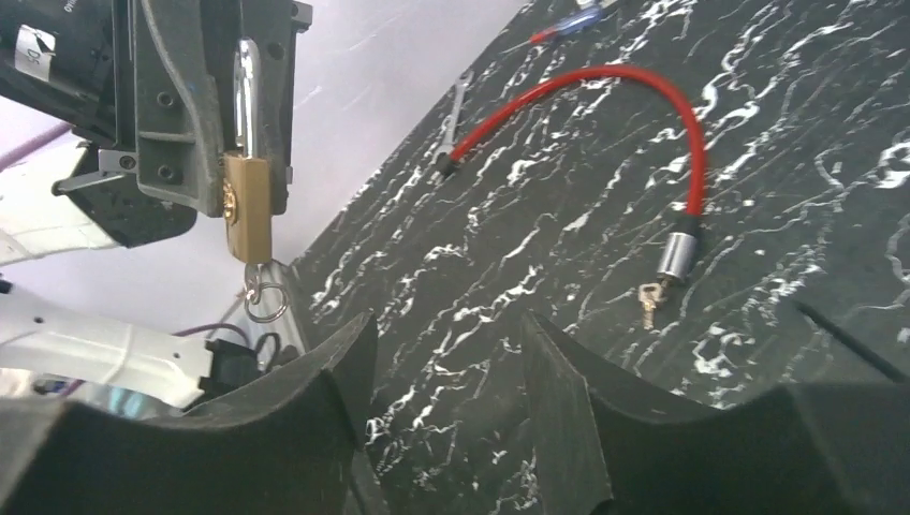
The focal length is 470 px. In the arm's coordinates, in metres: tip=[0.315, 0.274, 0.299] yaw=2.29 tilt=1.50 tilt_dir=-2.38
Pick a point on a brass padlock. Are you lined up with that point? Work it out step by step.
Brass padlock: at (248, 219)
Where the gripper would land if it went straight down: (663, 468)
Gap right in the picture ≈ -0.035 m
Gap up in the picture ≈ 0.021 m
Picture right, in the arm's axes = (cos(yaw), sin(yaw)) = (cos(2.29), sin(2.29)) = (-0.659, 0.752)
Picture up, in the arm's axes = (-sin(yaw), cos(yaw)) = (-0.752, -0.659)
Move = gap right × picture right + gap up × picture up = -0.035 × (-0.659, 0.752) + 0.021 × (-0.752, -0.659) = (0.007, -0.040) m
New position = tip + move = (0.315, 0.274) + (0.007, -0.040) = (0.322, 0.234) m
Length of the move = √(0.007² + (-0.040)²) = 0.041 m
Lined up (within 0.02 m)? 0.041 ≥ 0.02, so no
